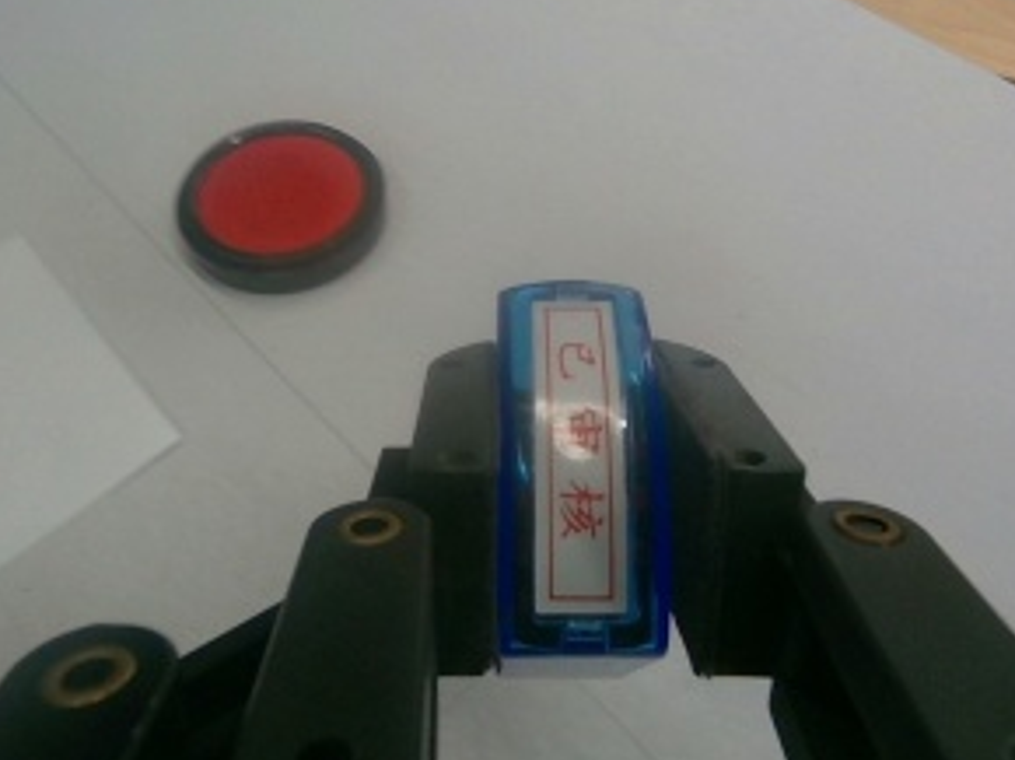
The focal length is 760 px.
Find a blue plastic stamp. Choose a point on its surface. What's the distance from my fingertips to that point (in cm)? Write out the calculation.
Where the fingertips would meet: pixel (563, 407), depth ≈ 11.2 cm
Blue plastic stamp: pixel (582, 499), depth ≈ 9.0 cm
Ahead = object depth - fingertip depth = 9.0 - 11.2 = -2.2 cm
Right of the fingertips ≈ 0.1 cm
Down from the fingertips ≈ 0.9 cm
Straight-line distance = √(ahead² + right² + down²) = √((-2.2)² + 0.1² + 0.9²) = 2.4 cm
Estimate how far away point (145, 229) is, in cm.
26.1
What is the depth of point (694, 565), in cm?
8.1
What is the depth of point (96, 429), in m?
0.220
